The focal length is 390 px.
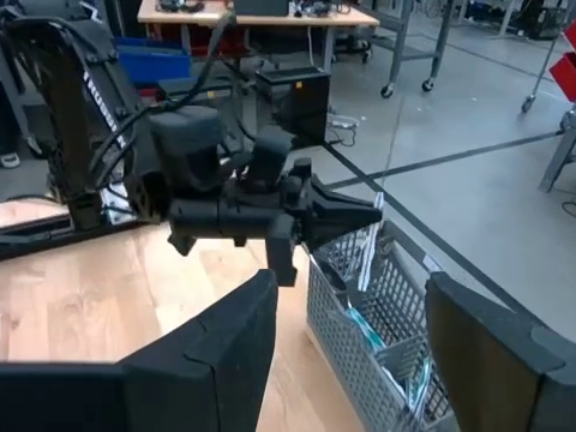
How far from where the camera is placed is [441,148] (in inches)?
117.34

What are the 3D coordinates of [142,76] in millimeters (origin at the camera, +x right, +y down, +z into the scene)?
(-1048, -1010, 2886)

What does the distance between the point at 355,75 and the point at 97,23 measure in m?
4.34

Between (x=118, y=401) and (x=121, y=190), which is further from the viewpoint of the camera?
(x=121, y=190)

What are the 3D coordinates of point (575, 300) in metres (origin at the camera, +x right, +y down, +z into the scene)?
(1.352, 0.398, 1.721)

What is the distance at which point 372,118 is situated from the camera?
339.7 cm

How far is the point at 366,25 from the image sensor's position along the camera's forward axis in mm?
3103

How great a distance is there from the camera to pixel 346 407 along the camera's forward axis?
0.49 meters

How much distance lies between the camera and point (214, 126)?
0.36m

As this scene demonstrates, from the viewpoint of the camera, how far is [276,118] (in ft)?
8.85

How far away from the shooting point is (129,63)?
282.9 centimetres

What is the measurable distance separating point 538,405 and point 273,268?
0.27m

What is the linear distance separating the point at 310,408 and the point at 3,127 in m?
2.89

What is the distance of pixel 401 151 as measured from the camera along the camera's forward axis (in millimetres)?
2902

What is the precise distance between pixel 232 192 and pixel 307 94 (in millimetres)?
2467

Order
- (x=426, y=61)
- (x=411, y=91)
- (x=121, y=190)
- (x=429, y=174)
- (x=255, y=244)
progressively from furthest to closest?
(x=426, y=61) → (x=411, y=91) → (x=429, y=174) → (x=121, y=190) → (x=255, y=244)

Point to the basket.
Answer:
(379,330)

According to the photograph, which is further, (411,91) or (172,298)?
(411,91)
